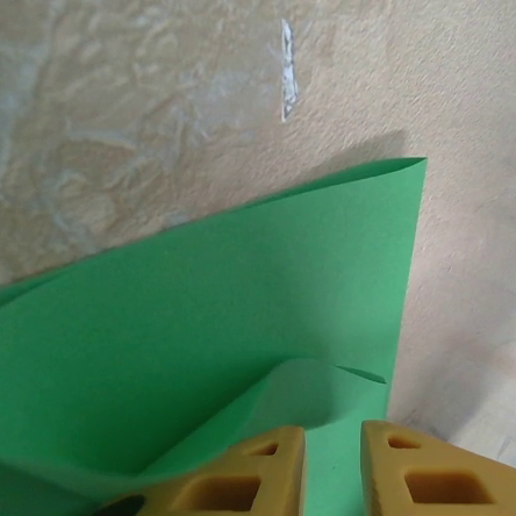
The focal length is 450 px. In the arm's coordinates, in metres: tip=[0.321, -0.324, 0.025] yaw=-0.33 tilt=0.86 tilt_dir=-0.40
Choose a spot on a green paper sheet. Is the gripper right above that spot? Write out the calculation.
Green paper sheet: at (116, 368)
Where the gripper would land: (311, 429)
Offset right in the image ≈ -0.034 m
Offset up in the image ≈ 0.037 m
Image right, in the arm's axes = (cos(yaw), sin(yaw)) = (cos(-0.33), sin(-0.33)) = (0.946, -0.324)
Image up, in the arm's axes = (-sin(yaw), cos(yaw)) = (0.324, 0.946)
Move = offset right · image right + offset up · image up = -0.034 · (0.946, -0.324) + 0.037 · (0.324, 0.946) = (-0.020, 0.046) m
Target = tip + move = (0.321, -0.324) + (-0.020, 0.046) = (0.301, -0.278) m
Length of the move = √((-0.020)² + 0.046²) = 0.050 m
Lined up (within 0.02 m)? 0.050 ≥ 0.02, so no
